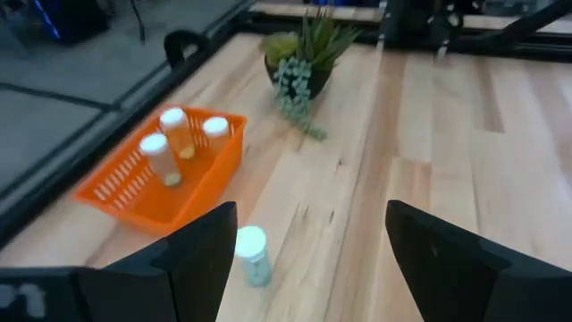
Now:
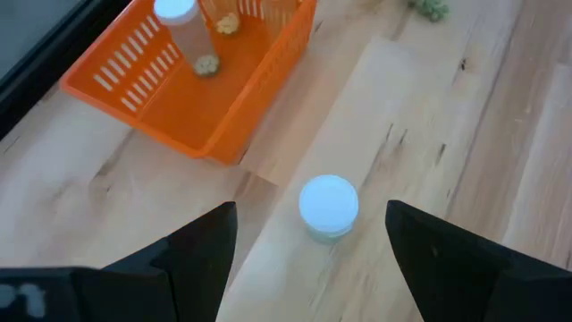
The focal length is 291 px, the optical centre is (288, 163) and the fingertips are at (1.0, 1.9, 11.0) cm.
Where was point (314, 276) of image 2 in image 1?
[253, 312]
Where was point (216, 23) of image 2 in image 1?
[179, 153]
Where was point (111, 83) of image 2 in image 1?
[105, 195]
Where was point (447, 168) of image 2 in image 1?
[336, 225]
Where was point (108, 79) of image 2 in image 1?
[103, 192]
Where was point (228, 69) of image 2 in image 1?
[186, 181]
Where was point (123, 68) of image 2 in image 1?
[114, 185]
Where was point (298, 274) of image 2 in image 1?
[241, 311]
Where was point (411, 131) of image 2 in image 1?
[312, 206]
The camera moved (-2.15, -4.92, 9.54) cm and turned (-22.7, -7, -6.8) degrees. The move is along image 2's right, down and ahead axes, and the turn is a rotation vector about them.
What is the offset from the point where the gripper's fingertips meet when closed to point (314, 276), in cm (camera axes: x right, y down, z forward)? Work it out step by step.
In image 1: (253, 312)
Lens distortion: small
Without the rotation = (253, 312) rotated by (22.7, 7, 6.8) degrees = (282, 182)
Disparity in y = 182 - 276 = -94 px
Pixels from centre = 182 - 163 = 19 px
Depth = (focal length · move down - pixels from centre · move ahead) / disparity = (291 · (-4.92) - 19 · 9.54) / (-94) = (-1431.72 - 181.26) / (-94) = -1612.98 / (-94) = 17.2 cm
Right of the camera = (x - centre x) · depth / focal length = (314 - 288) · 17.2 / 291 = 1.5 cm
Down from the camera = (y - centre y) · depth / focal length = (276 - 163) · 17.2 / 291 = 6.7 cm
From the fingertips = (right, down, depth) - fingertips = (1.5, 6.7, 17.2) - (1.0, 1.9, 11.0) = (0.5, 4.8, 6.2) cm
Between the fingers? no
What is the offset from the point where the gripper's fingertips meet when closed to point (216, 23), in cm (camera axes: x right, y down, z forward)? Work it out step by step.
In image 1: (179, 153)
Lens distortion: small
Without the rotation = (179, 153) rotated by (22.7, 7, 6.8) degrees = (218, 20)
Disparity in y = 20 - 23 = -3 px, too small to triangulate
Depth by eye ≈ 23.8 cm
Right of the camera ≈ -5.9 cm
Down from the camera ≈ -11.6 cm
From the fingertips = (right, down, depth) - fingertips = (-5.9, -11.6, 23.8) - (1.0, 1.9, 11.0) = (-6.9, -13.5, 12.8) cm
Between the fingers? no
